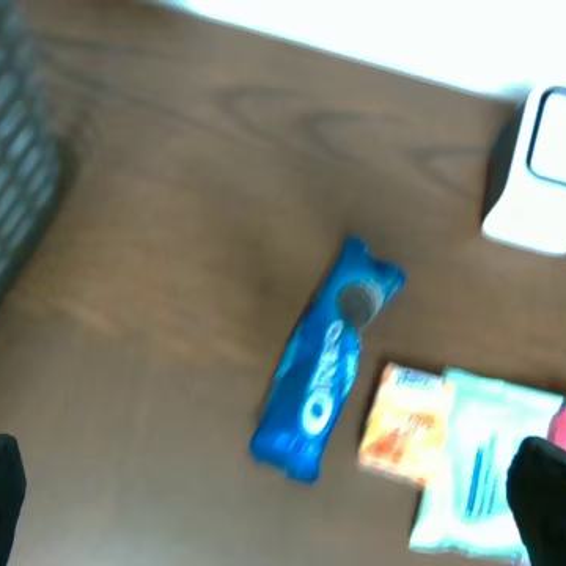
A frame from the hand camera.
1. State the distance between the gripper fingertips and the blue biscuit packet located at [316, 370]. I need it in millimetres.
Approximately 286 mm.
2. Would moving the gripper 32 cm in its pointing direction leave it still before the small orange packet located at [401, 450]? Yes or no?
No
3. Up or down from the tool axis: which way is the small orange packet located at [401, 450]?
The gripper should go down.
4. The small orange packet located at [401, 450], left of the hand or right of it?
The answer is right.
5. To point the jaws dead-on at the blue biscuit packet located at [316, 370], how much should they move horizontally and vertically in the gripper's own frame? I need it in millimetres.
Go 40 mm right and 152 mm down.
